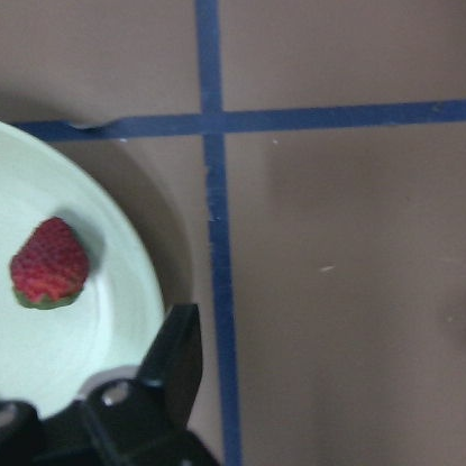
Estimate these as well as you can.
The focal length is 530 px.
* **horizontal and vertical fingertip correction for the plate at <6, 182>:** Left: 5.8 inches, up: 1.1 inches
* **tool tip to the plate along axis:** 3.0 inches
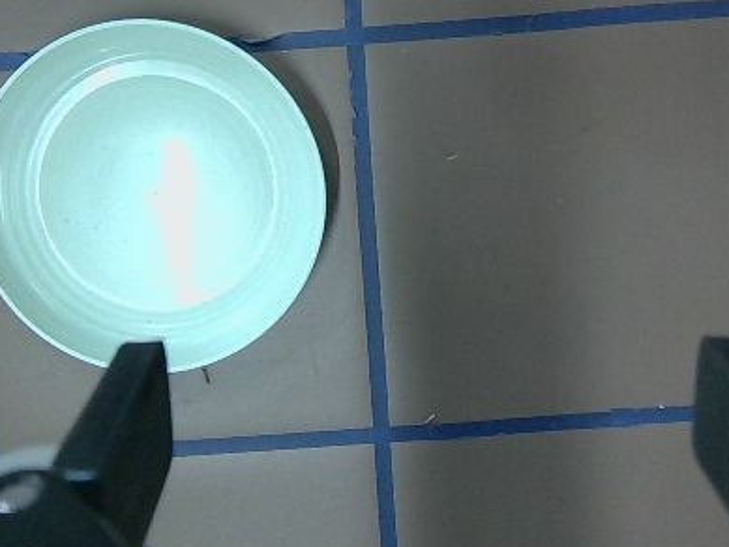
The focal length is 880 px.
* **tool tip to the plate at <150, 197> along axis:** 13.1 inches
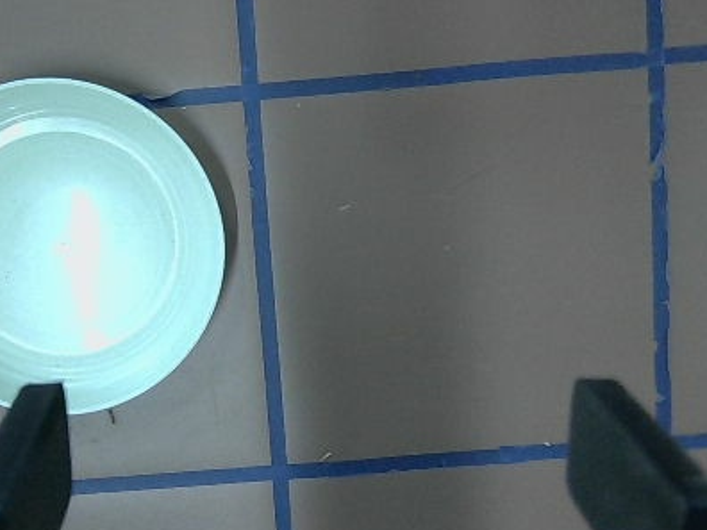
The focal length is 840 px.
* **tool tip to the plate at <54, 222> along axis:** 13.2 inches
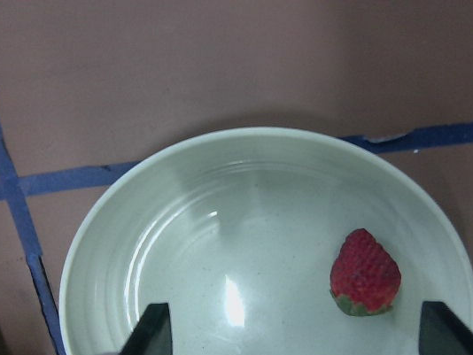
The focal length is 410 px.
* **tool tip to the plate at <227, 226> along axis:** 1.8 inches
